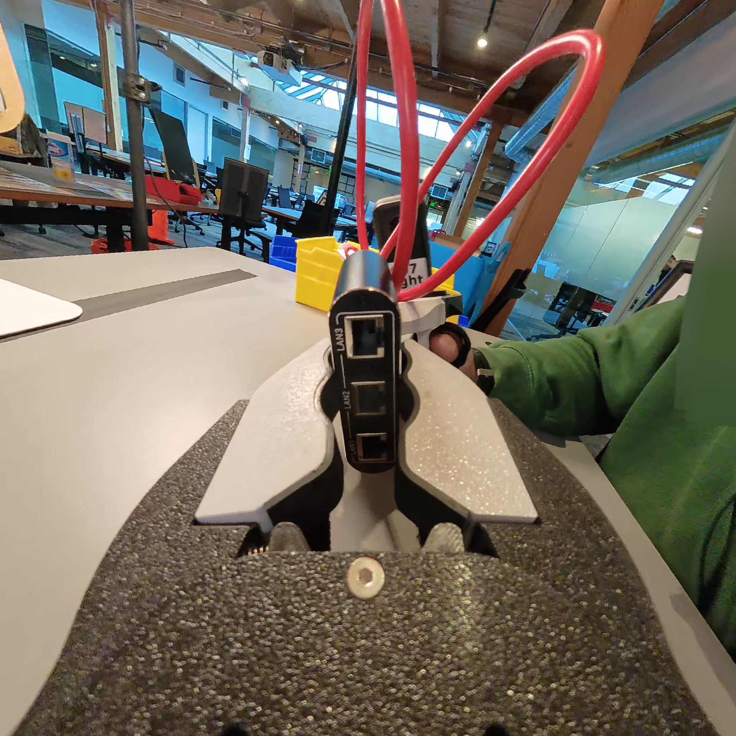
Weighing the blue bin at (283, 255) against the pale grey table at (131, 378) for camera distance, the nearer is the pale grey table.
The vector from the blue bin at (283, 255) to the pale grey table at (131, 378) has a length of 62.2 cm.
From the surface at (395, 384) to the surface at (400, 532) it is 13.9 cm.
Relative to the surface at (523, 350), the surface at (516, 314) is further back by 418.7 cm.
